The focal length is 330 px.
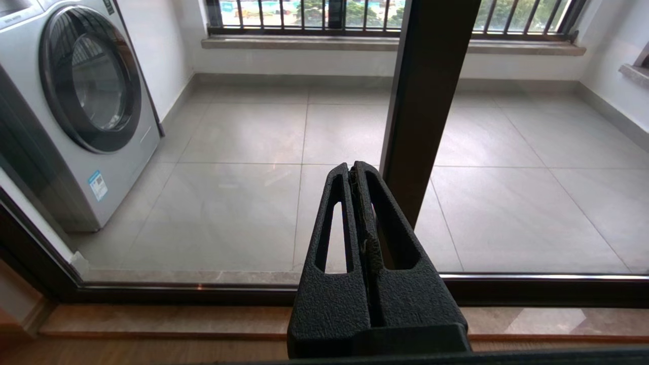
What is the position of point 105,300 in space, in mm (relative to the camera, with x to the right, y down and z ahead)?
(-695, 377, 1046)

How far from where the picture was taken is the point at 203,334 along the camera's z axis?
961mm

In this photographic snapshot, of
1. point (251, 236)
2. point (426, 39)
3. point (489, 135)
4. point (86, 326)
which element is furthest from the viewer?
point (489, 135)

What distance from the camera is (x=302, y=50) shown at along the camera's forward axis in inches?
77.98

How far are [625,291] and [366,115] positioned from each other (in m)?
1.334

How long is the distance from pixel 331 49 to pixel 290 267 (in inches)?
54.41

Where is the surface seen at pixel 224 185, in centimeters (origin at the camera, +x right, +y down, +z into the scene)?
(-43.0, 1.0, 144.9)

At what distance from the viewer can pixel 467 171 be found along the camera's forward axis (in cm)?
153.3

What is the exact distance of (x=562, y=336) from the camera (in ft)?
3.251

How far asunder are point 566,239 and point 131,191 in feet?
5.896

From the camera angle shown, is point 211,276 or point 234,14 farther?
point 234,14

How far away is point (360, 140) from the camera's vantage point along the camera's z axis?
170.0 centimetres

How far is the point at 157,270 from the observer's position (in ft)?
3.731

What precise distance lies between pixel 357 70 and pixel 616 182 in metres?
1.445

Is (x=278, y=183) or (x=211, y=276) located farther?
(x=278, y=183)

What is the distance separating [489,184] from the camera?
146.3 cm

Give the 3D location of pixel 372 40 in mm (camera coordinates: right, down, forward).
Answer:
(304, -863, 1973)

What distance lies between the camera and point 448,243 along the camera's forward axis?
49.11 inches

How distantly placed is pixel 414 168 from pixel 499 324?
0.736 metres

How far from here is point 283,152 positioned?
5.316 ft

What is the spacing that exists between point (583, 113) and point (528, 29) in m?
0.641

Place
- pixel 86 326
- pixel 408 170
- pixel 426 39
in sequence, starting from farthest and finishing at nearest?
1. pixel 86 326
2. pixel 408 170
3. pixel 426 39
